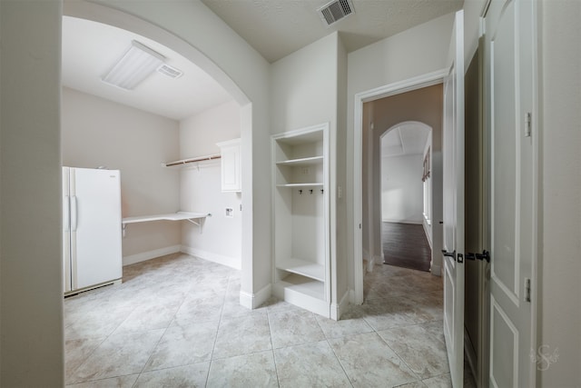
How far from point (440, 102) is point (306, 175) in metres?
2.49

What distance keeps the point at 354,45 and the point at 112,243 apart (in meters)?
4.16

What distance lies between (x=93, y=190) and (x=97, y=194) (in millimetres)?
67

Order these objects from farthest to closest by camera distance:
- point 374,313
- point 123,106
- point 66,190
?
point 123,106, point 66,190, point 374,313

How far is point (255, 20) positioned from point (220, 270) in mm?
3464

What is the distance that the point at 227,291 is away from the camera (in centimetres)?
254

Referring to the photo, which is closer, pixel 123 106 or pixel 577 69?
pixel 577 69

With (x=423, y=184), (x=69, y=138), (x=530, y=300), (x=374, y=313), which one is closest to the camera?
(x=530, y=300)

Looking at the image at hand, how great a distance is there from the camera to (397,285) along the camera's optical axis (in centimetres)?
258

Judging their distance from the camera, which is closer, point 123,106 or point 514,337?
point 514,337

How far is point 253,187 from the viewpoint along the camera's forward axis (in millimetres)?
2135

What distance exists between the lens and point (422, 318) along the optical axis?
192cm

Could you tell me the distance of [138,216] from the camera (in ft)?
11.6

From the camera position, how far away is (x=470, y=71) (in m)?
1.36

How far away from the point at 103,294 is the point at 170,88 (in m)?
3.11

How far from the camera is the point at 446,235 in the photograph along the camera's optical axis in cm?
160

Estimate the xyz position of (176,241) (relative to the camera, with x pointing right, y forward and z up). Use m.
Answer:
(-2.53, 4.17, -1.05)

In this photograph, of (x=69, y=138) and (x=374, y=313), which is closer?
(x=374, y=313)

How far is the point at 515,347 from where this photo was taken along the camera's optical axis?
78 cm

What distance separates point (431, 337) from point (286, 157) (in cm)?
234

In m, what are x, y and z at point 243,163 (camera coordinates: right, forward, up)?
(-0.55, 2.20, 0.36)

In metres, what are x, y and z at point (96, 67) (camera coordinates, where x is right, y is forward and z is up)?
(-2.58, 2.49, 1.68)

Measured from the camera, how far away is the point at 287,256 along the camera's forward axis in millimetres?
2562
